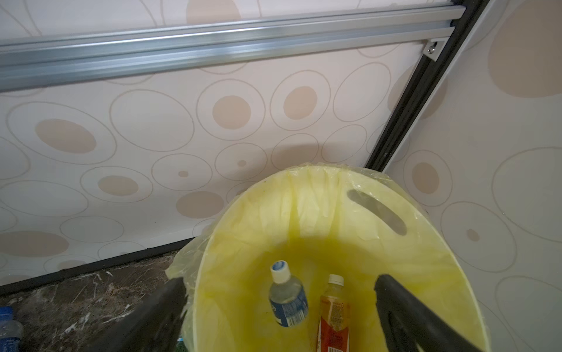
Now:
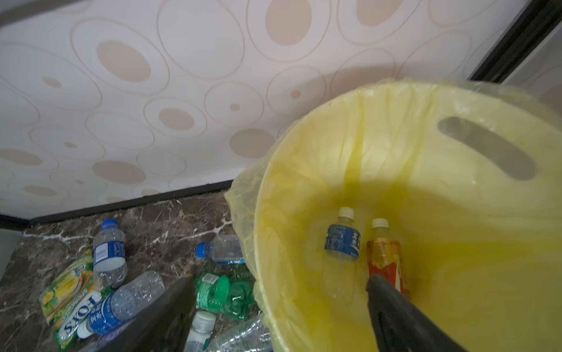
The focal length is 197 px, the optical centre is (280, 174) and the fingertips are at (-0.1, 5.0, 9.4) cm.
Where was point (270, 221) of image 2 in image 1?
[211, 292]
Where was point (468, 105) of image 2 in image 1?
[359, 184]
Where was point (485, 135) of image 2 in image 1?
[376, 203]
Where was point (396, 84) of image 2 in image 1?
[312, 166]
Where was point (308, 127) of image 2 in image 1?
[247, 200]
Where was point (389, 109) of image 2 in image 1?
[311, 183]
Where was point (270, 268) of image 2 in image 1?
[208, 343]
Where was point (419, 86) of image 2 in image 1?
[328, 169]
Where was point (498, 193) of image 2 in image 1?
[392, 245]
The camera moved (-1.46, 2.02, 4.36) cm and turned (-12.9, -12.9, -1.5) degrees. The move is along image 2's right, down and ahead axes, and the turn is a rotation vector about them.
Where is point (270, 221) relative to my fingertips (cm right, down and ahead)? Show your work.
Match in image 1: (211, 292)
Lens distortion: small, but non-square pixels can throw off triangulation
Estimated depth ≈ 17.8 cm
Right of the camera ≈ -1.0 cm
Down from the camera ≈ 4.0 cm
From the fingertips = (right, down, depth) - fingertips = (-1.0, 4.0, 17.8) - (-0.1, 5.0, 9.4) = (-0.9, -1.0, 8.4) cm
If I closed now, would that point be between the fingertips? no
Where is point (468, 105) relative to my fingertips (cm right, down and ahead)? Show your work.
Match in image 1: (359, 184)
Lens distortion: small
Without the rotation = (359, 184) rotated by (12.9, 12.9, 1.5) degrees = (419, 140)
Shift in x = 419 - 468 = -49 px
Pixels from centre = 419 - 280 = 139 px
Depth = (focal length × move right - pixels from centre × move ahead) / shift = (197 × (-1.46) - 139 × 4.36) / (-49) = (-287.62 - 606.04) / (-49) = -893.66 / (-49) = 18.2 cm
Right of the camera ≈ 17.4 cm
Down from the camera ≈ -6.0 cm
From the fingertips = (right, down, depth) - fingertips = (17.4, -6.0, 18.2) - (-0.1, 5.0, 9.4) = (17.5, -11.0, 8.8) cm
If I closed now, would that point be between the fingertips? no
